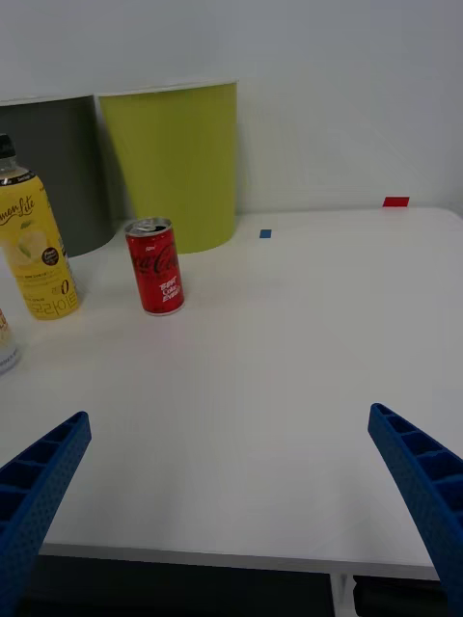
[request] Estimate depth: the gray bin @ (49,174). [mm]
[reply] Roughly 533 mm
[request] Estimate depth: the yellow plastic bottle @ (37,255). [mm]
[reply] Roughly 413 mm
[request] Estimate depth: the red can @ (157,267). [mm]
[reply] Roughly 415 mm
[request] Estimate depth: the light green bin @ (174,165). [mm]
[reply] Roughly 515 mm
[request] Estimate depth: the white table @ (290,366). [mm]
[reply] Roughly 360 mm
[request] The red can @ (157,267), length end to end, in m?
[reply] Roughly 0.113 m
